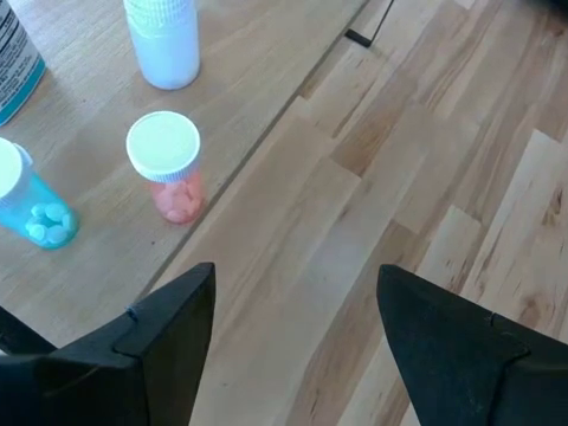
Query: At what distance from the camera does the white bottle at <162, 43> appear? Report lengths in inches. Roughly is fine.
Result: Around 7 in.
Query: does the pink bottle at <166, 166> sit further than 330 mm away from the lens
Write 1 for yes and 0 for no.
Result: 0
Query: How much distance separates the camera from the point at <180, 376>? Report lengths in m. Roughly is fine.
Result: That's 0.07 m.
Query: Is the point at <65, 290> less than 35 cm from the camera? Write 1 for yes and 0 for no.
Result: 1
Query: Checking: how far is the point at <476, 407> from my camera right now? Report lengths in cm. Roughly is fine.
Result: 7 cm, roughly.
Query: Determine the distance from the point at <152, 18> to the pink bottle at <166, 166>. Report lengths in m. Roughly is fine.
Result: I'd say 0.08 m.
